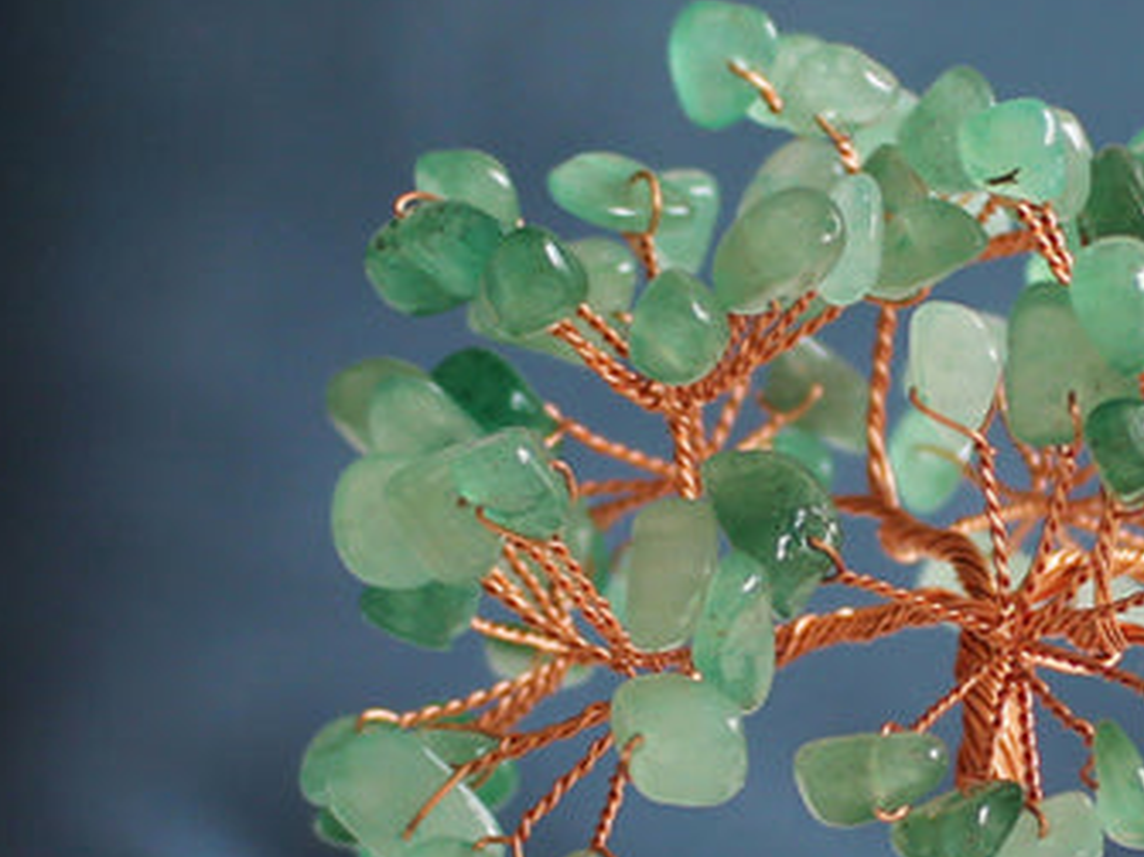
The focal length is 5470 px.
If you measured the glossy green gemstone @ (397,793) with a tape, what would you get along its longest side in centimeters?
Answer: 1.1 centimeters
For my lab report, what is the width of the glossy green gemstone @ (397,793) in centimeters?
Answer: 0.7 centimeters
The green crystal stone @ (1053,370) to the glossy green gemstone @ (397,793), how far in centimeters?
Answer: 4.7 centimeters
